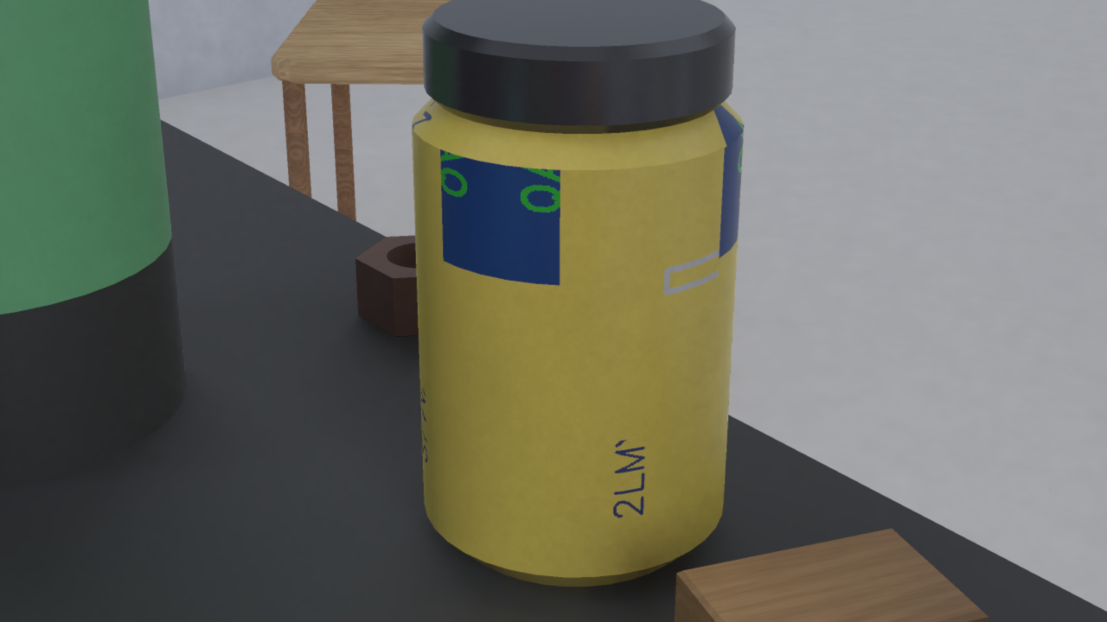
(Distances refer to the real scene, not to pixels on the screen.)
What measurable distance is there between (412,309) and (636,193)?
0.503 feet

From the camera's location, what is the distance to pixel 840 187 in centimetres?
287.8

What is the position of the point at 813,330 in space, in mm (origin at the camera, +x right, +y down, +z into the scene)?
(387, 29, 2248)

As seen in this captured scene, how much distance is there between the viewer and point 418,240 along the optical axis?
0.926 ft

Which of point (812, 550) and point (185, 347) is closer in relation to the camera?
point (812, 550)

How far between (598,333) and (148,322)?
4.98 inches

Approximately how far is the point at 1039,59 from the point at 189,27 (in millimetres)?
2110

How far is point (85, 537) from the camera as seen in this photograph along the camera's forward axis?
1.012 ft

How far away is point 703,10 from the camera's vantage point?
277 mm

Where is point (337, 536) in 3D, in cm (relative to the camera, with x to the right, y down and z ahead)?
(-4.4, 4.6, 30.9)

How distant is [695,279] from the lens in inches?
10.63

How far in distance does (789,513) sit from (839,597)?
75 millimetres

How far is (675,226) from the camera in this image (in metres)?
0.262

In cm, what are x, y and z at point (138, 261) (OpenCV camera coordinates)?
(-9.2, -1.1, 33.6)

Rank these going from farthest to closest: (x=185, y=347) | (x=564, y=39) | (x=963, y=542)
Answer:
(x=185, y=347), (x=963, y=542), (x=564, y=39)

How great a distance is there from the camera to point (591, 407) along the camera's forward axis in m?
0.271

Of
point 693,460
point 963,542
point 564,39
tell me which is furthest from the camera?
point 963,542

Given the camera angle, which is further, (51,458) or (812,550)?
(51,458)

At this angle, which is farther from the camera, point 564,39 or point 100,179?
point 100,179

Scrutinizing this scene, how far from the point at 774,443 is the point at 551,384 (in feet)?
0.312

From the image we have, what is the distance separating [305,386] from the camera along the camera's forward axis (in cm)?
37.4

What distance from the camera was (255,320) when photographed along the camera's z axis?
1.353 ft
